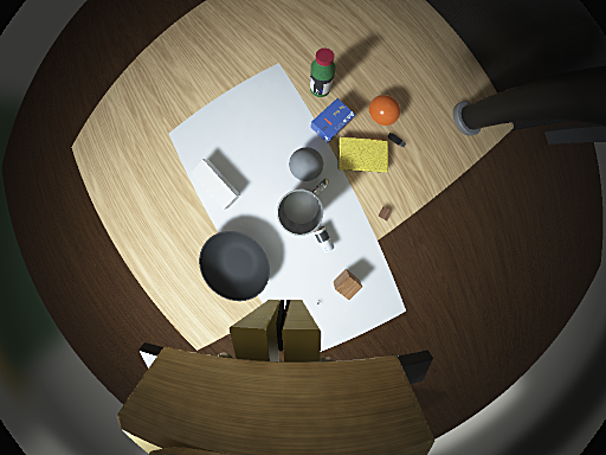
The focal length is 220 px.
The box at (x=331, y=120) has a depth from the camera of 0.39 m.
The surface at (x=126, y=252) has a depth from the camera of 0.50 m.
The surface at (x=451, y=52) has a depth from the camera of 0.38 m.
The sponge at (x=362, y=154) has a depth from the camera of 0.42 m.
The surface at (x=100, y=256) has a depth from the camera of 1.48 m.
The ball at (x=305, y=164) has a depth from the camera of 0.39 m.
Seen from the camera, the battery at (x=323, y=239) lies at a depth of 0.45 m.
